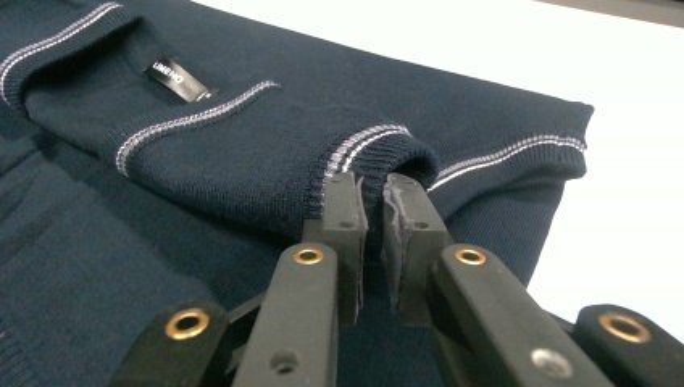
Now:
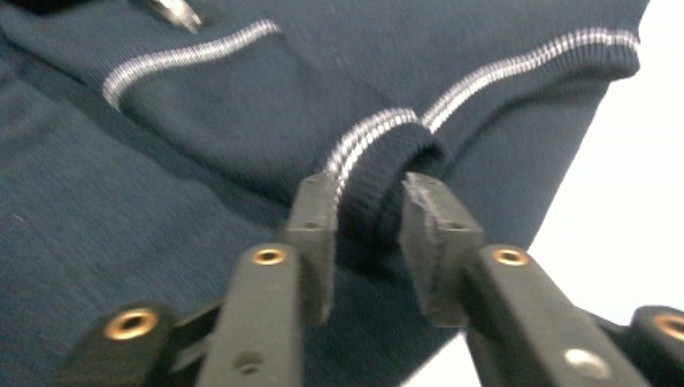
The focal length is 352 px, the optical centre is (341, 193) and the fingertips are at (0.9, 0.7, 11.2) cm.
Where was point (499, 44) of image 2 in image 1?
[471, 142]
